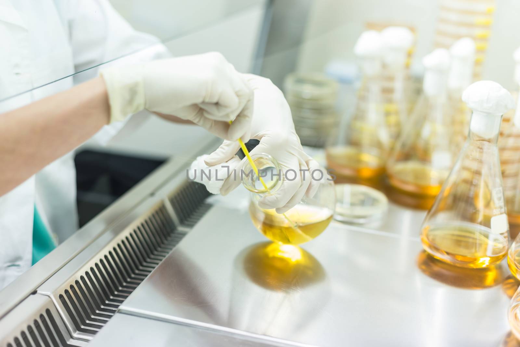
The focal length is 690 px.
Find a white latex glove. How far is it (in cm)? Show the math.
Location: (184, 92)
Endpoints: (105, 80), (252, 102)
Size in pixels = sqrt((252 - 105)**2 + (102 - 80)**2) = 149 px
True size ~ 14.3 cm
Depth = focal length * true size / size in pixels = 690 * 14.3 / 149 = 66.2 cm
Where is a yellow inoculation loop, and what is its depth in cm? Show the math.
Location: (266, 186)
Endpoints: (229, 120), (309, 239)
Size in pixels = sqrt((309 - 229)**2 + (239 - 120)**2) = 143 px
True size ~ 14.6 cm
Depth = focal length * true size / size in pixels = 690 * 14.6 / 143 = 70.4 cm
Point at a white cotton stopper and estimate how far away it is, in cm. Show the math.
Location: (487, 106)
Endpoints: (486, 138), (487, 80)
Size in pixels = sqrt((487 - 486)**2 + (138 - 80)**2) = 58 px
True size ~ 5.9 cm
Depth = focal length * true size / size in pixels = 690 * 5.9 / 58 = 70.2 cm
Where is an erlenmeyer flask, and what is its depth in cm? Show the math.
Location: (474, 190)
Endpoints: (460, 265), (491, 82)
Size in pixels = sqrt((491 - 460)**2 + (265 - 82)**2) = 186 px
True size ~ 21.2 cm
Depth = focal length * true size / size in pixels = 690 * 21.2 / 186 = 78.6 cm
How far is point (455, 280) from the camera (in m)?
0.76
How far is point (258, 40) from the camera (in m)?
1.17
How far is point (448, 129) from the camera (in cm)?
96.6
